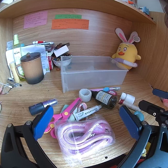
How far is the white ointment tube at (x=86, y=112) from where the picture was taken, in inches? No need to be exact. 7 in from the camera.
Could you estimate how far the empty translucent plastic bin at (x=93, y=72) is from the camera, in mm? I'd estimate 246 mm.
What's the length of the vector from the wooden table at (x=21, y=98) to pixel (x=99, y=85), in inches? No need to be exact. Roughly 12 in in a straight line.
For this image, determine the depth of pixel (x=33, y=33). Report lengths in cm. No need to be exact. Roughly 31 cm from the viewpoint.
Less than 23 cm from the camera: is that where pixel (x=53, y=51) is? No
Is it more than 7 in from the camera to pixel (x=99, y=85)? Yes
